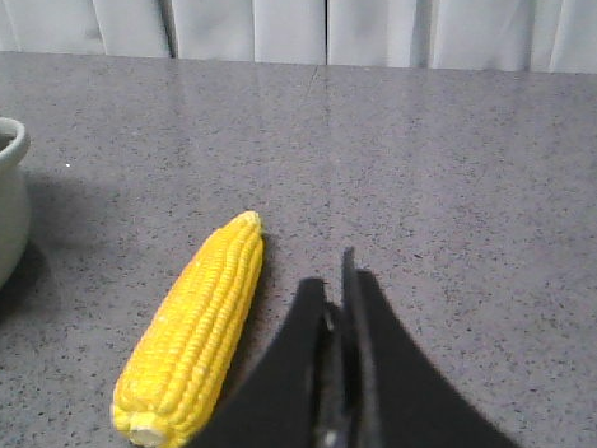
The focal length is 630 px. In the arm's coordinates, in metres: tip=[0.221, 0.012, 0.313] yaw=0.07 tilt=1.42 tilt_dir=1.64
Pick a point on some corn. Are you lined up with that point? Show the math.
Corn: at (192, 331)
Where the gripper would land if lowered straight down: below the image
Error right in the image: about -0.082 m
Error up in the image: about 0.161 m
Image right, in the arm's axes = (cos(yaw), sin(yaw)) = (cos(0.07), sin(0.07)) = (0.998, 0.070)
Image up, in the arm's axes = (-sin(yaw), cos(yaw)) = (-0.070, 0.998)
Move = error right * image right + error up * image up = -0.082 * (0.998, 0.070) + 0.161 * (-0.070, 0.998) = (-0.093, 0.155) m
Target = tip + move = (0.221, 0.012) + (-0.093, 0.155) = (0.128, 0.167) m
Distance to move = sqrt((-0.093)^2 + 0.155^2) = 0.181 m
Lined up (within 0.02 m)? 0.181 >= 0.02, so no
